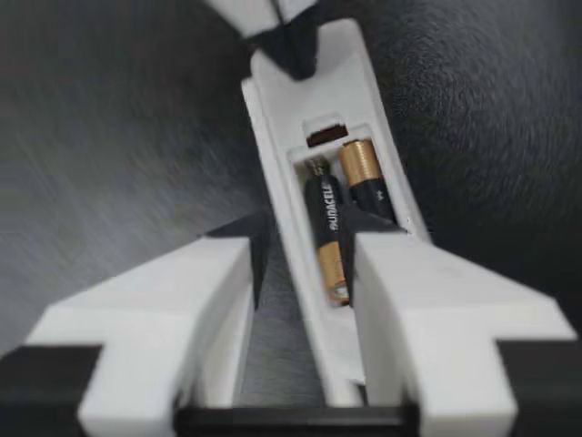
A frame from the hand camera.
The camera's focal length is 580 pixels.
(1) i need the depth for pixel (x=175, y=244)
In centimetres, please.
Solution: Approximately 24.4cm.
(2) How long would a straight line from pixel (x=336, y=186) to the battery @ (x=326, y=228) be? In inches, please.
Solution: ~0.7in
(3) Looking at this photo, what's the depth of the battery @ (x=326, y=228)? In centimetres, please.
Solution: I'd estimate 20.2cm.
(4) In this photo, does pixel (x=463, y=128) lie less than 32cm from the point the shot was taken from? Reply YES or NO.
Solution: YES.
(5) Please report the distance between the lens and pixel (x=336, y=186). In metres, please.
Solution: Pixel (x=336, y=186) sits about 0.209m away.
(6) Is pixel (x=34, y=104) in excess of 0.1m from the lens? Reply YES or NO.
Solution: YES.
